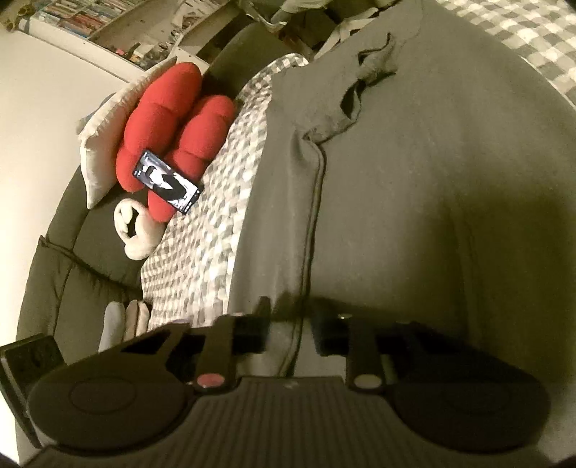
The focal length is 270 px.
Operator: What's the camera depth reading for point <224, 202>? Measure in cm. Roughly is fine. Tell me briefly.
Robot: 35cm from the camera.
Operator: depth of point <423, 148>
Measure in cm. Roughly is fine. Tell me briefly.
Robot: 14cm, roughly.
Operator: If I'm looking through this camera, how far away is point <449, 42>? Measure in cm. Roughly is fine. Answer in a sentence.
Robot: The depth is 14cm.
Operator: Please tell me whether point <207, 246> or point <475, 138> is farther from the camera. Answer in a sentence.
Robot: Point <207, 246> is the farther one.
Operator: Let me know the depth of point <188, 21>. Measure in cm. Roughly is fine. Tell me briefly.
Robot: Looks like 125cm.
